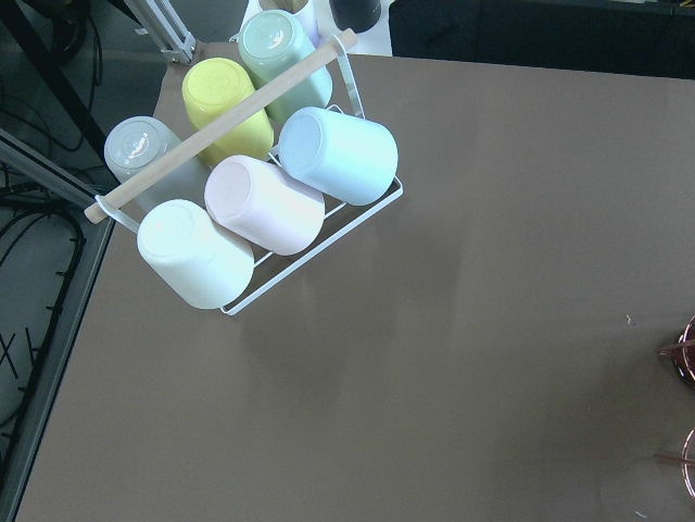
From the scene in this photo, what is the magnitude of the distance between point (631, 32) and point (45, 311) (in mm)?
1486

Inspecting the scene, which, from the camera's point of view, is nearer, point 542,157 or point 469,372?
point 469,372

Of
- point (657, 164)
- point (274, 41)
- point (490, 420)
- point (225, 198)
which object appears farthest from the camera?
point (657, 164)

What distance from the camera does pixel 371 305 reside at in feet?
1.66

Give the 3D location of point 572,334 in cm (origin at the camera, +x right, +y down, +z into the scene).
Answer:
(20.7, 6.5, 46.6)

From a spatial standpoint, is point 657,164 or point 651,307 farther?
point 657,164

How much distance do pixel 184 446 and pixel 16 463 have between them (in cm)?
110.7

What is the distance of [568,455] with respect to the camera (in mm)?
439

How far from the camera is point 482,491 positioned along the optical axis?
0.44 meters

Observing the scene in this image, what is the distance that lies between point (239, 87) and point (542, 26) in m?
0.34

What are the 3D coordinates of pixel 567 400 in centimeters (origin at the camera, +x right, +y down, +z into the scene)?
(19.6, 12.2, 45.1)

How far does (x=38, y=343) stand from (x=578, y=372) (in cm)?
140.6

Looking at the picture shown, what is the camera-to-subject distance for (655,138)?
19.90 inches

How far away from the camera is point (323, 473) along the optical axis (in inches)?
18.43

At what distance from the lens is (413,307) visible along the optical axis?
0.50 meters

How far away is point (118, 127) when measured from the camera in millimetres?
417

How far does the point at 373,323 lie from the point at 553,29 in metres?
0.37

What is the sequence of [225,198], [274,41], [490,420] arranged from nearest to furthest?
[225,198], [274,41], [490,420]

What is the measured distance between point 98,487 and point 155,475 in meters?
0.06

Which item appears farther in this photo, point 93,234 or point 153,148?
point 93,234

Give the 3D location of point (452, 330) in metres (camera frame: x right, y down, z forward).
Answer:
(0.100, 0.063, 0.485)

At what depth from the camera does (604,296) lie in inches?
18.54

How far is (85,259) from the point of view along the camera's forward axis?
1.43 meters
